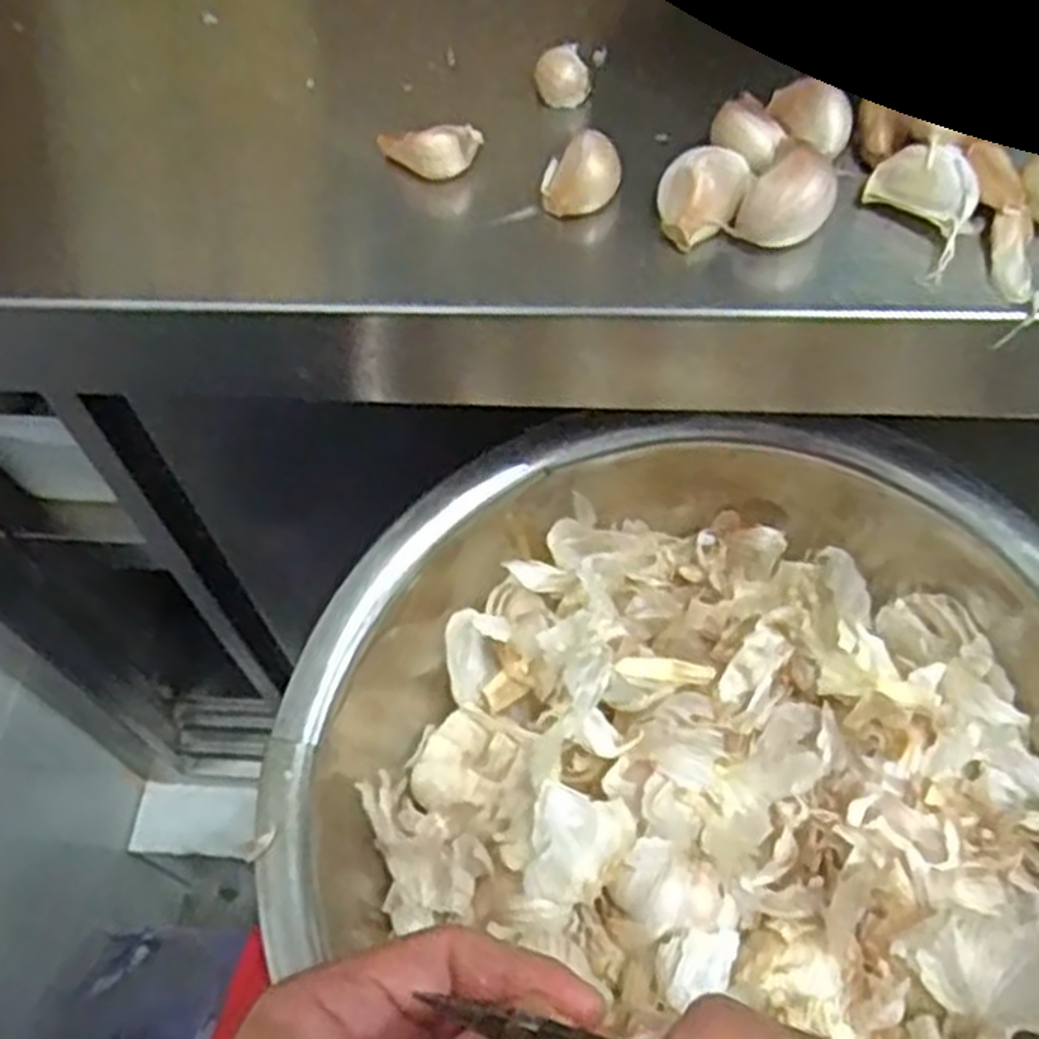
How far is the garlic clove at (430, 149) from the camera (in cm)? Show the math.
Edge pixels: (381, 153), (483, 137)
Actual size ≈ 3.4 cm
Size in the image = √((483 - 381)² + (153 - 137)²) = 103 px
Focal length ≈ 1020 px
Distance from the camera = focal length · actual size / size in the image = 1020 · 3.4 / 103 = 33.7 cm
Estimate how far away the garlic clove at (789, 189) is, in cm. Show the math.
Edge pixels: (817, 151), (761, 248)
Actual size ≈ 3.3 cm
Size in the image = √((817 - 761)² + (248 - 151)²) = 112 px
Distance from the camera = focal length · actual size / size in the image = 1020 · 3.3 / 112 = 30.1 cm
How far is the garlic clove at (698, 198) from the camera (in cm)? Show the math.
Edge pixels: (730, 149), (679, 251)
Actual size ≈ 3.5 cm
Size in the image = √((730 - 679)² + (251 - 149)²) = 114 px
Distance from the camera = focal length · actual size / size in the image = 1020 · 3.5 / 114 = 31.3 cm
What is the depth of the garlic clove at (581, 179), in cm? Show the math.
Edge pixels: (581, 130), (581, 217)
Actual size ≈ 2.7 cm
Size in the image = 217 - 130 = 87 px
Distance from the camera = focal length · actual size / size in the image = 1020 · 2.7 / 87 = 31.7 cm
